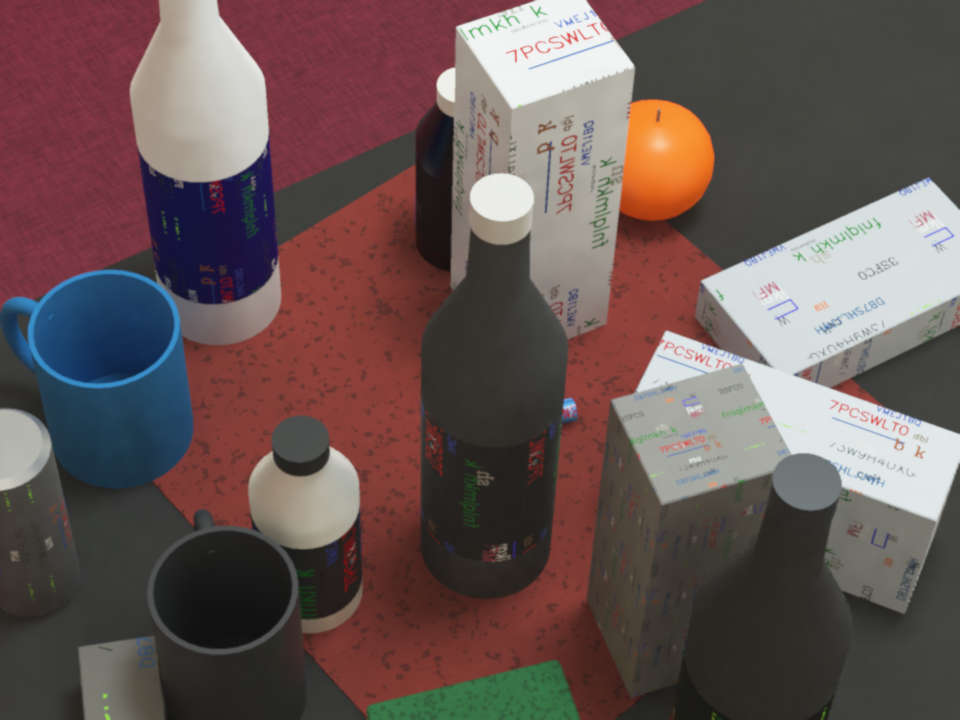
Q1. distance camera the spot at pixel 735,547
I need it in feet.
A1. 4 feet

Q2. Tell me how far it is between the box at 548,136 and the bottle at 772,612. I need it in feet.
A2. 1 foot

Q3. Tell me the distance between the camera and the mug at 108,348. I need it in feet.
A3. 4 feet

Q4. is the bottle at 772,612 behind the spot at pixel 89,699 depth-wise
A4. no

